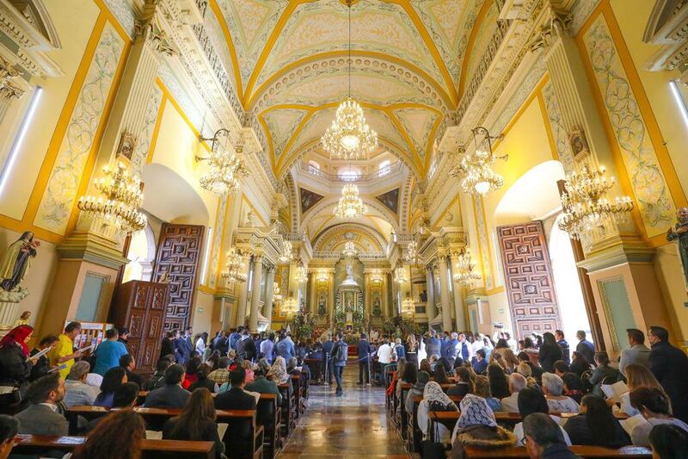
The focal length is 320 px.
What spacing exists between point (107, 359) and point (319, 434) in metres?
2.85

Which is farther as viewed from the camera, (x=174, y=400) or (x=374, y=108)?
(x=374, y=108)

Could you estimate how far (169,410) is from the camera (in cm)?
255

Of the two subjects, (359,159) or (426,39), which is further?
(359,159)

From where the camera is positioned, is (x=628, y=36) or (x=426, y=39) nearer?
(x=628, y=36)

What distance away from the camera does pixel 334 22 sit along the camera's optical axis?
30.3 ft

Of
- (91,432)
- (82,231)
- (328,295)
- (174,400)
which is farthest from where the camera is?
(328,295)

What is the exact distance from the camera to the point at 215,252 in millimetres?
8320

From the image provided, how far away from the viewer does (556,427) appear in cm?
158

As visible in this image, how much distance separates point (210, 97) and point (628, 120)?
8143 mm

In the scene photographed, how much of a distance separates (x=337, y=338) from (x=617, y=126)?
23.4ft

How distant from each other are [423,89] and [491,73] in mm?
3192

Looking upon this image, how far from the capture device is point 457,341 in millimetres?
7285

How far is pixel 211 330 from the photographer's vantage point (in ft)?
25.9

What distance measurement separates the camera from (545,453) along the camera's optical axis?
147 centimetres

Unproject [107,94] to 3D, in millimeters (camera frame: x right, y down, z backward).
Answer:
(-3529, -2019, -4816)

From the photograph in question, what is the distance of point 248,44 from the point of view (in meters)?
9.05

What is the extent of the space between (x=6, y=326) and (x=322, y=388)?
656 cm

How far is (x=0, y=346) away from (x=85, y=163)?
8.47ft

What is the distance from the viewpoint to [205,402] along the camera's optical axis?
206cm

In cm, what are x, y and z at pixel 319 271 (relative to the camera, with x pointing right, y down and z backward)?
(-193, 332, -2539)

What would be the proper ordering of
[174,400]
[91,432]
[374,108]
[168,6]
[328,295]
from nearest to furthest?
[91,432], [174,400], [168,6], [374,108], [328,295]

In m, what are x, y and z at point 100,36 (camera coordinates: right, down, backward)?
(-3.53, -2.79, -4.66)
